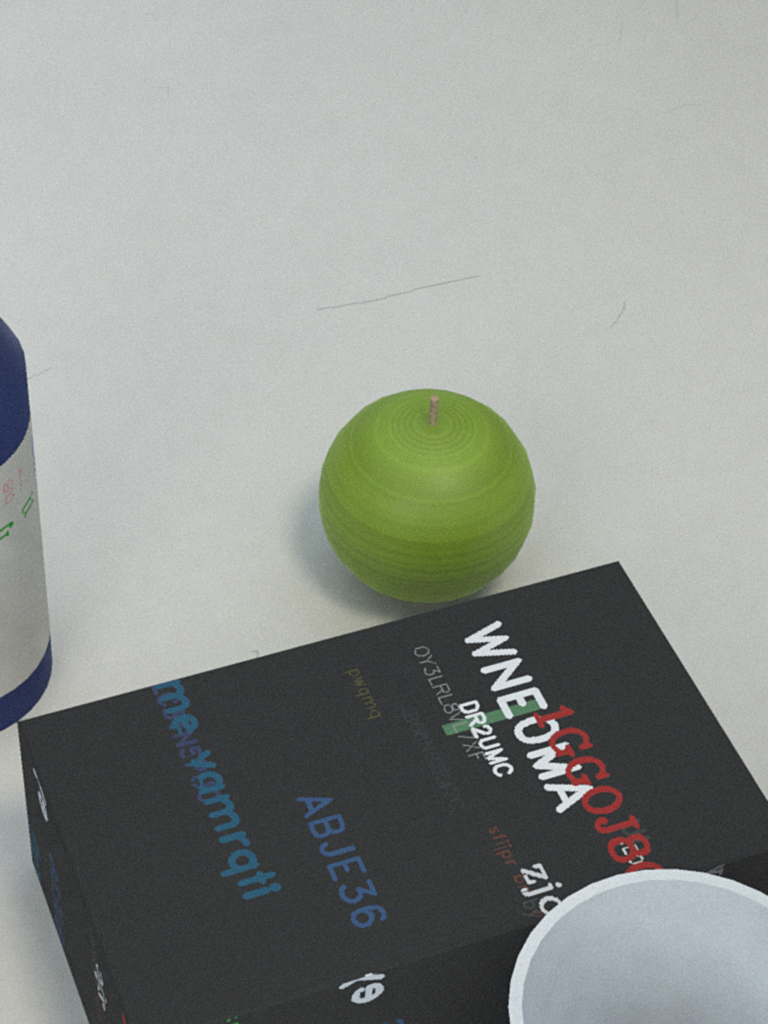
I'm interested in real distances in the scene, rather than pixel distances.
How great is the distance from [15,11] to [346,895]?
489mm

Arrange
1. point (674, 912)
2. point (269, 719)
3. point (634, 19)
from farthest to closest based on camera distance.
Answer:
point (634, 19) > point (269, 719) > point (674, 912)

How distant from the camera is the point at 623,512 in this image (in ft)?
2.478

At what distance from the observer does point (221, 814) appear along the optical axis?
0.587 metres

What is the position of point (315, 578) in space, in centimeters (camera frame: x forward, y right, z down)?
(72.9, -2.1, 2.1)

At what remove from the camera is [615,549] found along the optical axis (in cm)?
74.4

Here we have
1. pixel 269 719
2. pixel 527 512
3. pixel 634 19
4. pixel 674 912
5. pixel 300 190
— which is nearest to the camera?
pixel 674 912

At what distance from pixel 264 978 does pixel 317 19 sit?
1.626ft

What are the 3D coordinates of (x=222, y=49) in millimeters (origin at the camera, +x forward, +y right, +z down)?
(924, -64, -183)

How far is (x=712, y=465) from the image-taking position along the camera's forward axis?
772 mm

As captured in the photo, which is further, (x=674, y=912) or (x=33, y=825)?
(x=33, y=825)

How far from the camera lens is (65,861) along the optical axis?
58.0 cm

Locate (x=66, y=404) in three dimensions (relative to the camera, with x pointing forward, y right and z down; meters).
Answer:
(0.779, -0.106, -0.036)

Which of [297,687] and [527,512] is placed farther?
[527,512]

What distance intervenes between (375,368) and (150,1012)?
306 millimetres

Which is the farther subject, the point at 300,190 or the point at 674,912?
the point at 300,190

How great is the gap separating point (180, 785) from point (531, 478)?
168 mm

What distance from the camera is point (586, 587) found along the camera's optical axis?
0.646 metres

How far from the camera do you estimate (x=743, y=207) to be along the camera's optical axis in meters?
0.869

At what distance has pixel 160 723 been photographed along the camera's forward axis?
606 mm

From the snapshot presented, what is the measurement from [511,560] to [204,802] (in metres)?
0.157

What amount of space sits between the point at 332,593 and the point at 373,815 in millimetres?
147

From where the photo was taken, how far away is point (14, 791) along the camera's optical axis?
0.667 meters
